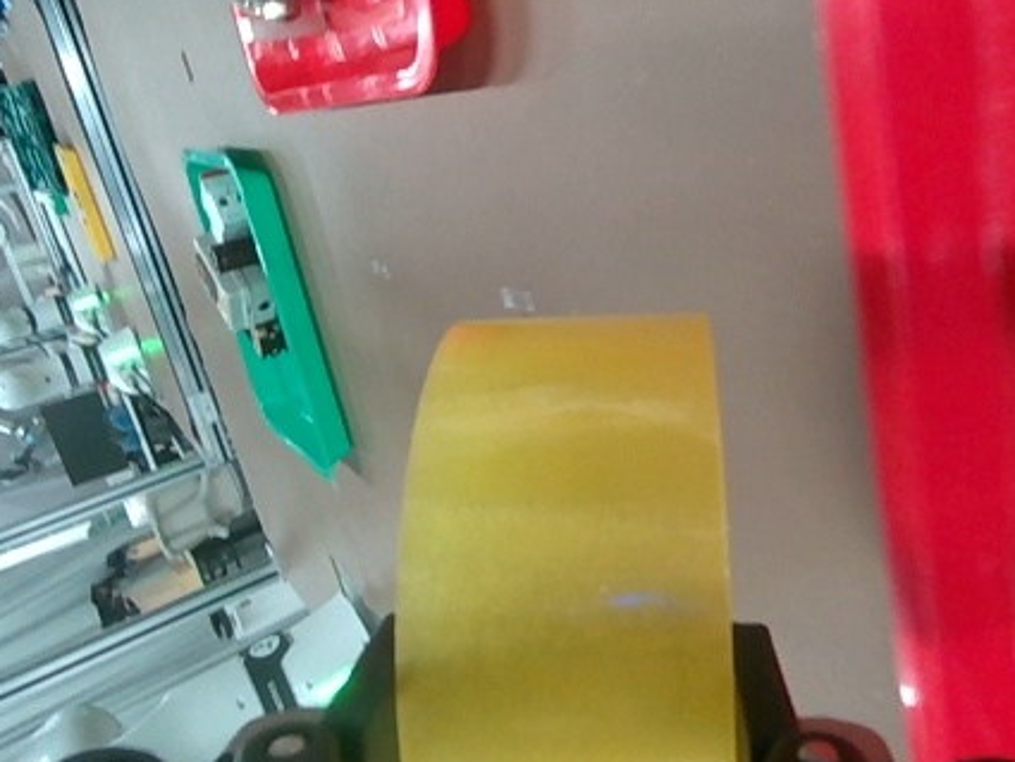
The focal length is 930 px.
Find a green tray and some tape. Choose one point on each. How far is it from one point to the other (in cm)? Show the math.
Green tray: pixel (311, 395), depth ≈ 89.5 cm
Tape: pixel (567, 638), depth ≈ 14.0 cm
Difference across the image ≈ 31.1 cm
Depth difference = 89.5 - 14.0 = 75.5 cm
Distance = sqrt(difference across the image^2 + depth difference^2) = sqrt(31.1^2 + 75.5^2) = 81.7 cm
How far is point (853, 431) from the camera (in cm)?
31.0
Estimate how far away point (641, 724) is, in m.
0.135
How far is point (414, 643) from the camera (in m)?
0.141
